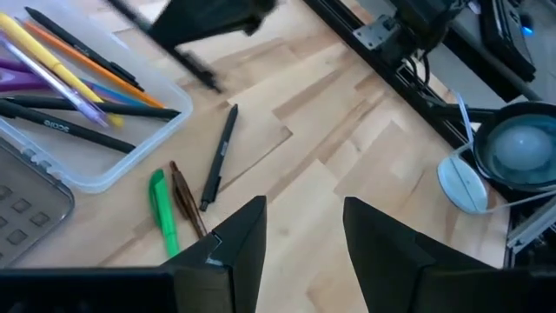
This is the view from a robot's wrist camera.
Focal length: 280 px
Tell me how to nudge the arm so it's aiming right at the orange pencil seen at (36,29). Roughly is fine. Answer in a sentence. Go 26 centimeters left and 8 centimeters up.
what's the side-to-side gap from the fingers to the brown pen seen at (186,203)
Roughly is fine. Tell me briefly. Roughly 10 centimeters left.
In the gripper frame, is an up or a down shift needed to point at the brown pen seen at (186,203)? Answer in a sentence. Go down.
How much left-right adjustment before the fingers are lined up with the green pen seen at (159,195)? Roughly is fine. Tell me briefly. Maybe 12 centimeters left.
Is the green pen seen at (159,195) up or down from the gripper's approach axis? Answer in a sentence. Move the gripper down.
